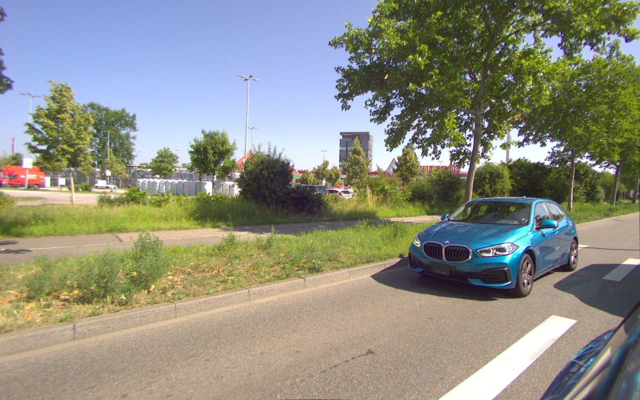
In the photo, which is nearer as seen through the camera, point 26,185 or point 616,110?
point 616,110

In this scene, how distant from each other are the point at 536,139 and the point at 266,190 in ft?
67.4

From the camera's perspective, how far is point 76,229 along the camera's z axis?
1012 centimetres

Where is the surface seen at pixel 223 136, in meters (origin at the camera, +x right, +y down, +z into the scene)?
(-10.07, -6.20, 36.00)

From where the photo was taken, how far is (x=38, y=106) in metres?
16.3

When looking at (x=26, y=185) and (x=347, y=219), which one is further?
(x=26, y=185)

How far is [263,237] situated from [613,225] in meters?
17.5

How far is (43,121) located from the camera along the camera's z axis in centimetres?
1575

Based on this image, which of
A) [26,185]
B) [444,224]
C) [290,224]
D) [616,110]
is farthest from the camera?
[26,185]

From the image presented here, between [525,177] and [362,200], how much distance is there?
23.6 metres

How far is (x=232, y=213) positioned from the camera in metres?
14.5

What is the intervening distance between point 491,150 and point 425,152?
303cm

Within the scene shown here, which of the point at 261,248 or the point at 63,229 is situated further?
the point at 63,229

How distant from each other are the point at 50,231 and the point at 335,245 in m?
8.42

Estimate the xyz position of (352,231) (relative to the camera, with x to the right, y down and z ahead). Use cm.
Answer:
(108, 101, 971)

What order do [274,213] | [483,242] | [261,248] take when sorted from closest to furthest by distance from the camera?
[483,242] → [261,248] → [274,213]

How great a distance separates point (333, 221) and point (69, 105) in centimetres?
1461

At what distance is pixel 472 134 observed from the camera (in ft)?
48.7

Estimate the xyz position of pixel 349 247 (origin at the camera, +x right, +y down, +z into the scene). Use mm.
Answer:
(789, 1153, 7730)

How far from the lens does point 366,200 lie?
2076cm

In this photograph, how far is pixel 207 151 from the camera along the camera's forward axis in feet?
114

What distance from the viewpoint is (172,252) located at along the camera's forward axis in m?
7.43

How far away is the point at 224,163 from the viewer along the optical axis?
3658cm
